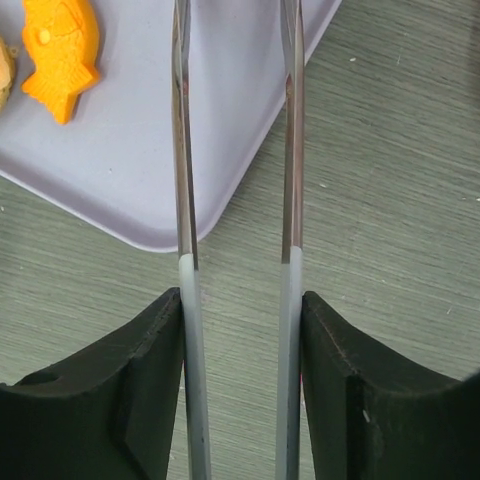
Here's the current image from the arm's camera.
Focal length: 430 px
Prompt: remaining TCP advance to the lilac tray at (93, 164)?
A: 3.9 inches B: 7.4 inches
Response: A

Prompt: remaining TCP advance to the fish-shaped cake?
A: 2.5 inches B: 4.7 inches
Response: B

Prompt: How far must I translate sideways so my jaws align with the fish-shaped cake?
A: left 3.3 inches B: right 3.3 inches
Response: A

